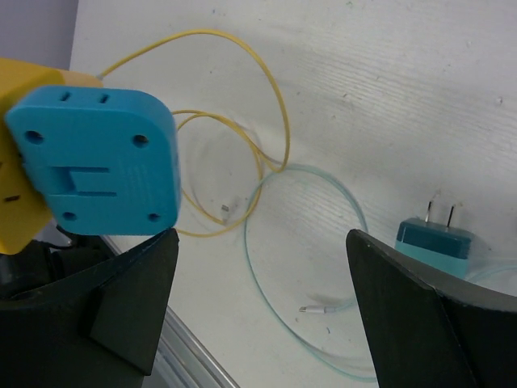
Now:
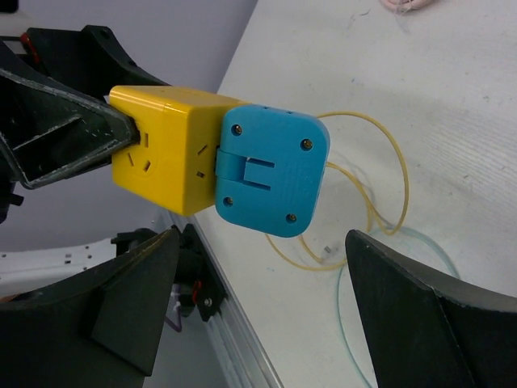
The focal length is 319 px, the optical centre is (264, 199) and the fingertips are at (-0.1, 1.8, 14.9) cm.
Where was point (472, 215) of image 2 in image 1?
[357, 135]
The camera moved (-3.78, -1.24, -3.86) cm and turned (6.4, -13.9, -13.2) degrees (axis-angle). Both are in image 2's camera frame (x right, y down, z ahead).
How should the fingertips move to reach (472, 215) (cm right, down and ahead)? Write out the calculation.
In image 1: (357, 135)
Lens distortion: small, but the shift is too small to rely on once the turn is undone
Estimated depth ~ 26.1 cm
Right of the camera ~ 17.2 cm
Down from the camera ~ 1.4 cm
From the fingertips = (right, down, depth) - fingertips = (17.2, 1.4, 26.1) - (-0.1, 1.8, 14.9) = (17.3, -0.4, 11.2) cm
Between the fingers? no
